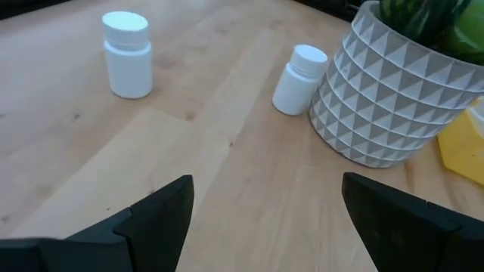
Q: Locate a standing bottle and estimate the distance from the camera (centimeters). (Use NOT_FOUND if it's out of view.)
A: x=127, y=55, 20.9 centimetres
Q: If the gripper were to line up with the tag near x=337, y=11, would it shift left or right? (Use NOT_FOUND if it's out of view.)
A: NOT_FOUND
